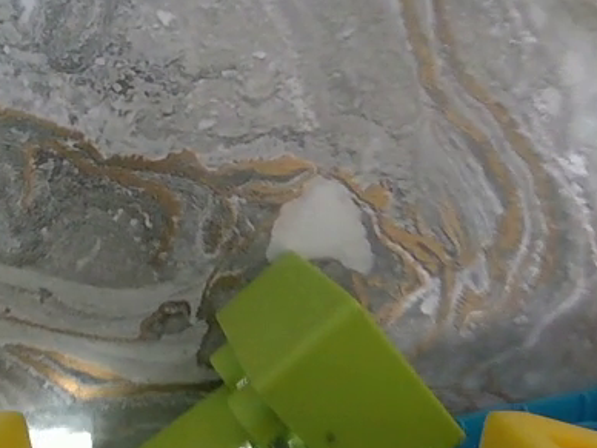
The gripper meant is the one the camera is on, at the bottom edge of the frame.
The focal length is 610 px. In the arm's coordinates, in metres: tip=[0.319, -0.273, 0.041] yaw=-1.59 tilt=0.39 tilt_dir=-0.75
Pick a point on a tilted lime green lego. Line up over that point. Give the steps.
Tilted lime green lego: pixel (319, 370)
Going straight down, the gripper lands at: (252, 442)
Error right in the image ≈ 0.008 m
Error up in the image ≈ 0.014 m
Image right, in the arm's axes = (cos(yaw), sin(yaw)) = (cos(-1.59), sin(-1.59)) = (-0.019, -1.000)
Image up, in the arm's axes = (-sin(yaw), cos(yaw)) = (1.000, -0.019)
Move = error right * image right + error up * image up = 0.008 * (-0.019, -1.000) + 0.014 * (1.000, -0.019) = (0.014, -0.008) m
Goal = tip + move = (0.319, -0.273) + (0.014, -0.008) = (0.333, -0.281) m
Length of the move = sqrt(0.014^2 + (-0.008)^2) = 0.016 m
Already lined up (within 0.02 m)? 0.016 < 0.02, so yes
